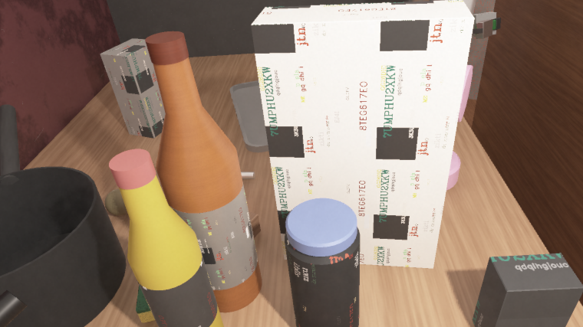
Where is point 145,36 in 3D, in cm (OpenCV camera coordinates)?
(-40.2, -35.0, 116.0)

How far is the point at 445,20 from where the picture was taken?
33.1 cm

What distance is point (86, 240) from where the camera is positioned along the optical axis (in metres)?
0.45

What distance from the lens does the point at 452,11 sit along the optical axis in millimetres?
342

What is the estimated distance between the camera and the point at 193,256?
364 millimetres

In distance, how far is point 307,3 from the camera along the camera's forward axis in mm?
1091

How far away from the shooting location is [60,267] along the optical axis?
0.42 m

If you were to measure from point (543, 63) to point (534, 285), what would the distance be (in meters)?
0.68

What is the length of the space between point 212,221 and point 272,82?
0.14 m

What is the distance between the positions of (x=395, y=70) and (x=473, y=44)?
253.5 centimetres

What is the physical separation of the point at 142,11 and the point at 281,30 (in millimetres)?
905

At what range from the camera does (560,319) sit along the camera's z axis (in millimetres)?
364

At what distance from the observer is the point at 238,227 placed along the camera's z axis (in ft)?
1.36

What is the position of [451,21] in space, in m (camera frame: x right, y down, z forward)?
(0.128, -0.114, 0.331)

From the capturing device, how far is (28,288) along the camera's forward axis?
408mm

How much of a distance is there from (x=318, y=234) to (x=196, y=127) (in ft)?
0.45

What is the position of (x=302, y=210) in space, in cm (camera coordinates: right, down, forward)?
(1.0, 4.3, 37.1)

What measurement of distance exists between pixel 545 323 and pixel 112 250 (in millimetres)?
468
